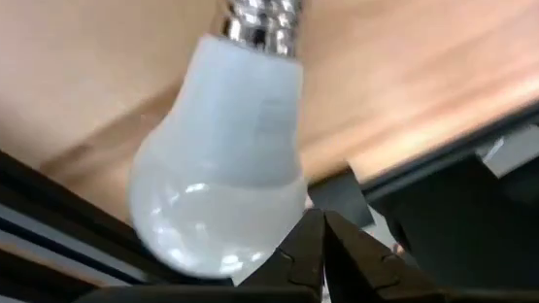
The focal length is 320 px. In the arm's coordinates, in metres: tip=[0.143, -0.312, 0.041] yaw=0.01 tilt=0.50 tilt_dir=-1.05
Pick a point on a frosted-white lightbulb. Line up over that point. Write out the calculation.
Frosted-white lightbulb: at (224, 175)
Where the gripper would land: (277, 136)
Error right in the image ≈ -0.026 m
Error up in the image ≈ 0.012 m, ignoring height (the point only appears below the landing spot because of the viewpoint)
Image right, in the arm's axes = (cos(yaw), sin(yaw)) = (cos(0.01), sin(0.01)) = (1.000, 0.010)
Image up, in the arm's axes = (-sin(yaw), cos(yaw)) = (-0.010, 1.000)
Move = error right × image right + error up × image up = -0.026 × (1.000, 0.010) + 0.012 × (-0.010, 1.000) = (-0.026, 0.012) m
Goal = tip + move = (0.143, -0.312) + (-0.026, 0.012) = (0.117, -0.300) m
Distance to move = √((-0.026)² + 0.012²) = 0.029 m
Lined up to begin with (within 0.02 m)? 0.029 ≥ 0.02, so no
